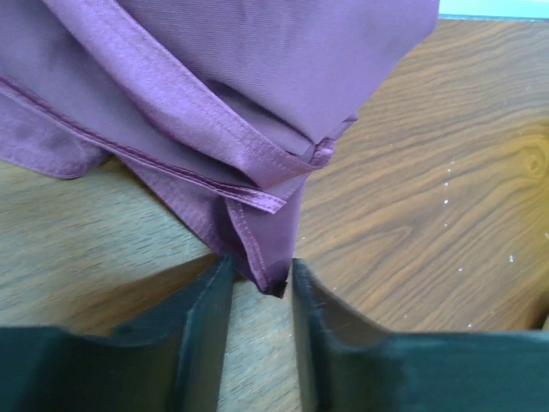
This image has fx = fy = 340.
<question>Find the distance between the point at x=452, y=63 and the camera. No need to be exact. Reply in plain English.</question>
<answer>Roughly 28 centimeters.</answer>
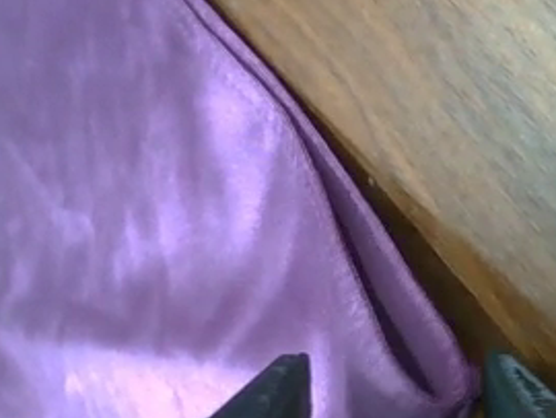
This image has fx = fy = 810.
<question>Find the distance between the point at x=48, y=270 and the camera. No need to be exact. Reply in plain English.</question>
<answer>Roughly 32 centimeters.</answer>
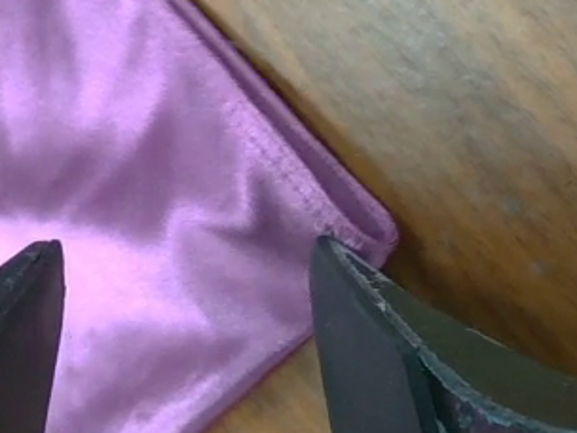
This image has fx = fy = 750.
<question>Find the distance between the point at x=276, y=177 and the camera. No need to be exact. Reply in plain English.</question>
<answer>Roughly 16 centimeters.</answer>
